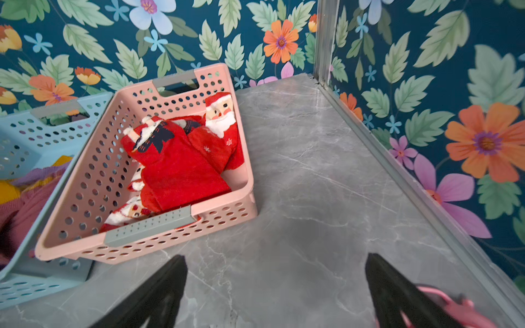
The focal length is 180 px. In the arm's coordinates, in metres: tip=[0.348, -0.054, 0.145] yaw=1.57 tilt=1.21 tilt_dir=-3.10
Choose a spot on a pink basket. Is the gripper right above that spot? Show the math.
Pink basket: pixel (95, 193)
Where the gripper would land: (287, 303)
Gap right in the picture ~ -0.243 m
Gap up in the picture ~ 0.104 m
Picture right, in the arm's axes = (cos(yaw), sin(yaw)) = (cos(1.57), sin(1.57)) = (0.001, 1.000)
Picture up, in the arm's axes = (-sin(yaw), cos(yaw)) = (-1.000, 0.001)
Move = gap right * picture right + gap up * picture up = -0.243 * (0.001, 1.000) + 0.104 * (-1.000, 0.001) = (-0.104, -0.243) m
Goal = tip + move = (0.348, -0.054) + (-0.104, -0.243) = (0.244, -0.297) m
Distance to move = sqrt((-0.104)**2 + (-0.243)**2) = 0.264 m
Lined up (within 0.02 m)? 0.264 >= 0.02, so no
